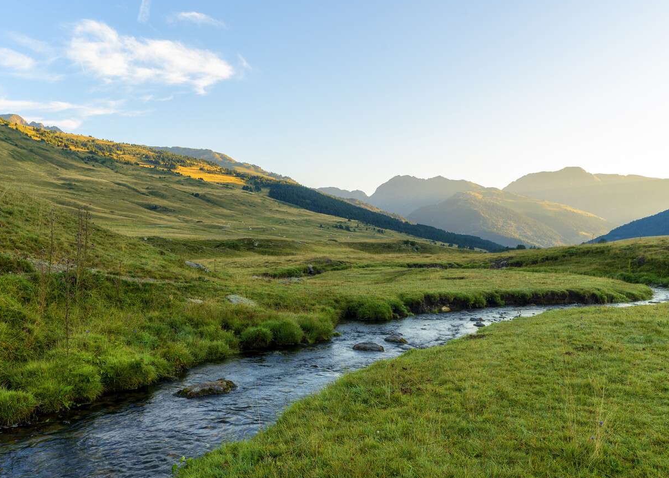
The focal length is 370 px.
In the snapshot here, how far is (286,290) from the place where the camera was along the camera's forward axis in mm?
39342

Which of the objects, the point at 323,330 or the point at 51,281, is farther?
the point at 323,330

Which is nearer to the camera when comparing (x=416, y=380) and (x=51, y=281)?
(x=416, y=380)

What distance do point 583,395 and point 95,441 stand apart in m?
17.3

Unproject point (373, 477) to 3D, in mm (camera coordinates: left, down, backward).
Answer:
(-904, 5453, -8263)

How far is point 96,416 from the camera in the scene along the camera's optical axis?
14.9 meters

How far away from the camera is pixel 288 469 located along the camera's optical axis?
891 centimetres

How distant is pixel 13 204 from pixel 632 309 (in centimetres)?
5053

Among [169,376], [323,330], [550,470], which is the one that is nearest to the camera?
[550,470]

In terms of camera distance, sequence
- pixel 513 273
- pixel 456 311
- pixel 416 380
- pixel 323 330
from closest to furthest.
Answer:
pixel 416 380 → pixel 323 330 → pixel 456 311 → pixel 513 273

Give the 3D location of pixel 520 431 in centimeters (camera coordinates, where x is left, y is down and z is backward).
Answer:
(-529, 549, -1025)

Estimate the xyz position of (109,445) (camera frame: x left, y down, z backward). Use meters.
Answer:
(7.87, 7.25, -12.76)

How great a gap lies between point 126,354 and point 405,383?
14001 millimetres

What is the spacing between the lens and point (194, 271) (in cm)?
3774

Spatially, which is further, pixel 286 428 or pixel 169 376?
pixel 169 376

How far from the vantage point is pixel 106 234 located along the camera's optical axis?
36.9 metres

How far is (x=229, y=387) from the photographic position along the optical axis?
1802cm

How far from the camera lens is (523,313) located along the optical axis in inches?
1526

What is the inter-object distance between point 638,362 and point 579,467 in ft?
34.5

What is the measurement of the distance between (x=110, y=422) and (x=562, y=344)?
21.9 meters

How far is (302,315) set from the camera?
30.2m

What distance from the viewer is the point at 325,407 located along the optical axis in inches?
536

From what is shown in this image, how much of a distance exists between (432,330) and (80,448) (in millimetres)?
26349
